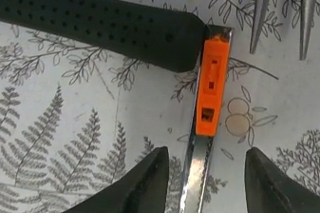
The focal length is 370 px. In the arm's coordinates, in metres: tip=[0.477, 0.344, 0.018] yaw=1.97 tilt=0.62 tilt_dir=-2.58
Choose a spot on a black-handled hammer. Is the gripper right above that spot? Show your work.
Black-handled hammer: pixel (63, 17)
Going straight down, the gripper lands at: (208, 146)
Error right in the image ≈ -0.052 m
Error up in the image ≈ 0.054 m
Image right, in the arm's axes = (cos(yaw), sin(yaw)) = (cos(1.97), sin(1.97)) = (-0.389, 0.921)
Image up, in the arm's axes = (-sin(yaw), cos(yaw)) = (-0.921, -0.389)
Move = error right × image right + error up × image up = -0.052 × (-0.389, 0.921) + 0.054 × (-0.921, -0.389) = (-0.030, -0.069) m
Target = tip + move = (0.477, 0.344) + (-0.030, -0.069) = (0.447, 0.275) m
Distance to move = √((-0.030)² + (-0.069)²) = 0.075 m
Lined up (within 0.02 m)? 0.075 ≥ 0.02, so no
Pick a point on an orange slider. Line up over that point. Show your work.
Orange slider: pixel (210, 90)
Going straight down, the gripper lands at: (208, 146)
Error right in the image ≈ 0.001 m
Error up in the image ≈ 0.026 m
Image right, in the arm's axes = (cos(yaw), sin(yaw)) = (cos(1.97), sin(1.97)) = (-0.389, 0.921)
Image up, in the arm's axes = (-sin(yaw), cos(yaw)) = (-0.921, -0.389)
Move = error right × image right + error up × image up = 0.001 × (-0.389, 0.921) + 0.026 × (-0.921, -0.389) = (-0.024, -0.009) m
Target = tip + move = (0.477, 0.344) + (-0.024, -0.009) = (0.453, 0.335) m
Distance to move = √((-0.024)² + (-0.009)²) = 0.026 m
Lined up already (within 0.02 m)? 0.026 ≥ 0.02, so no
